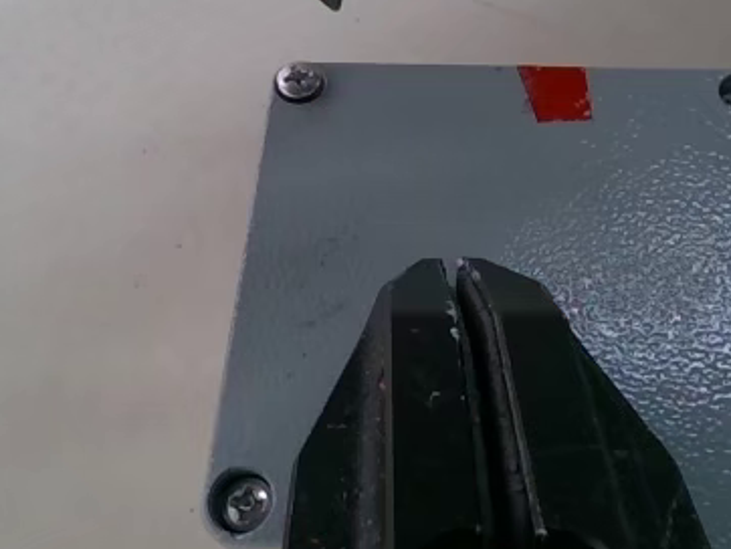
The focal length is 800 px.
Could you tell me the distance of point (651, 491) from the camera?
0.203ft

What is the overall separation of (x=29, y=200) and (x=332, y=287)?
0.348ft

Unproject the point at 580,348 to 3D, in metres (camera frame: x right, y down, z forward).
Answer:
(0.021, 0.007, 0.078)

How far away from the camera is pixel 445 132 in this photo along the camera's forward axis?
0.116 metres

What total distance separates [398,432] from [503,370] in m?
0.013

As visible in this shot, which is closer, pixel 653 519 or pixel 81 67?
pixel 653 519

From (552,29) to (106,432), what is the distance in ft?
0.463

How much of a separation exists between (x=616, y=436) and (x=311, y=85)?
7.4 centimetres

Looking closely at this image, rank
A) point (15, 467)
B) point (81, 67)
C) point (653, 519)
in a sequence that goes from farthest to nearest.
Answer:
1. point (81, 67)
2. point (15, 467)
3. point (653, 519)

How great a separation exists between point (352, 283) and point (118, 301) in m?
0.080

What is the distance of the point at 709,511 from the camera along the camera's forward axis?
0.090 metres

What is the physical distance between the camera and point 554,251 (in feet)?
0.351

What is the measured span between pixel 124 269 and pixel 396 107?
8.1 centimetres

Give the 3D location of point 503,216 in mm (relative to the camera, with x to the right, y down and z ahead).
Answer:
(19, -8, 110)

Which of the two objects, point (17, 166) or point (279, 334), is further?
point (17, 166)

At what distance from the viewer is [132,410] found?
15.7 centimetres

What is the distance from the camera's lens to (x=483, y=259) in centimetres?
10.5

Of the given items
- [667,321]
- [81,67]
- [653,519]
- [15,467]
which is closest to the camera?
[653,519]

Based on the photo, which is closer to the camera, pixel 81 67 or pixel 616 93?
pixel 616 93

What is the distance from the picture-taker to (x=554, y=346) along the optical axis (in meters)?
0.075

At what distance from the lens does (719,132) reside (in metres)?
0.115

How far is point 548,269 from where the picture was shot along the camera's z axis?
0.106 m

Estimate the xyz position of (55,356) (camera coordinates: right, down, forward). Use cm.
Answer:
(-6.3, 1.6, 16.3)
